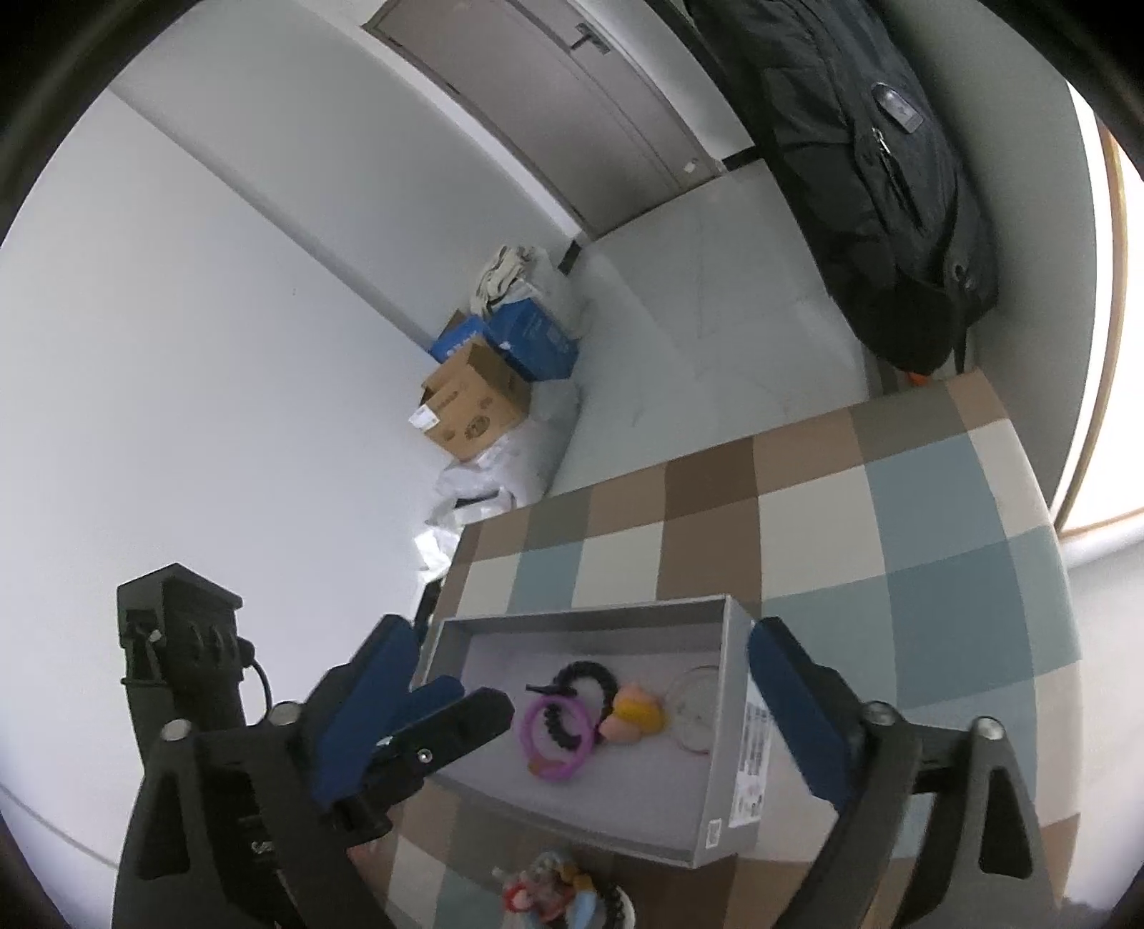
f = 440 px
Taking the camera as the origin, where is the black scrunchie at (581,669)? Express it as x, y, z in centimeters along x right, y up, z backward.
(-0.1, -9.7, -23.6)
